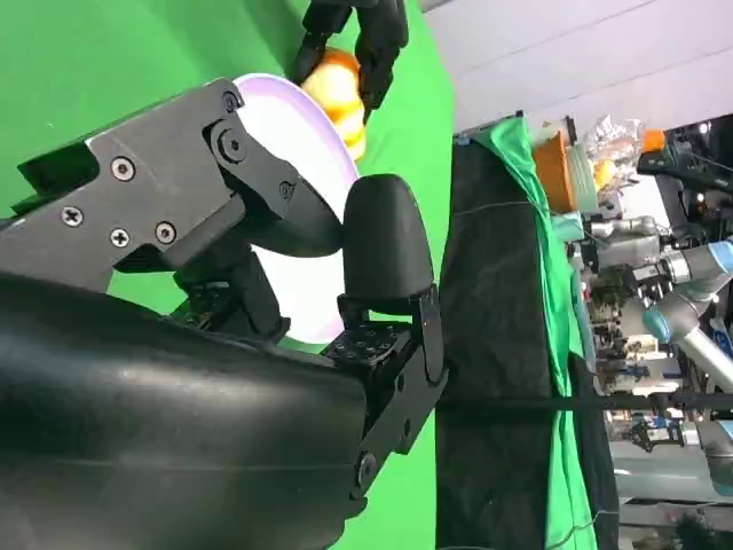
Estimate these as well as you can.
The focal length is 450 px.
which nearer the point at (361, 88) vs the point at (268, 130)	The point at (268, 130).
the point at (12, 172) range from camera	20 cm.
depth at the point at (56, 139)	21 cm.
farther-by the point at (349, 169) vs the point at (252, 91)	7 cm.
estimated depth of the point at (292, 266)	34 cm.
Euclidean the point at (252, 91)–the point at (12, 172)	17 cm.
